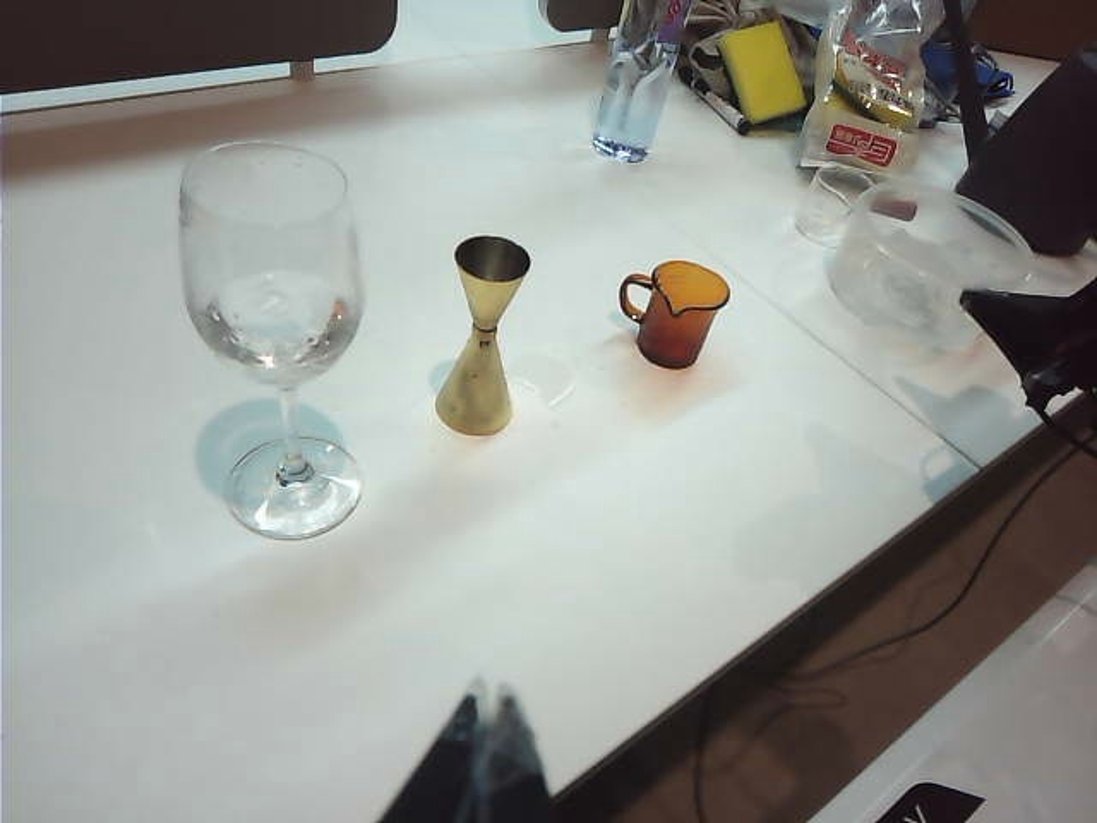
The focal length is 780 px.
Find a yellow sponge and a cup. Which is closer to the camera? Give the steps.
Yellow sponge: at (756, 55), depth ≈ 89.2 cm
Cup: at (691, 292), depth ≈ 59.2 cm
Compare the depths: 59.2 < 89.2
Answer: cup
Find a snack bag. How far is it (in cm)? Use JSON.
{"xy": [869, 72], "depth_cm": 84.6}
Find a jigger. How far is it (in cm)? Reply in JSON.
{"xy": [492, 264], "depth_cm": 45.5}
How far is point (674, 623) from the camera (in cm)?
44.4
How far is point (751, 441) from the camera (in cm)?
55.9
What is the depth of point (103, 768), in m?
0.34
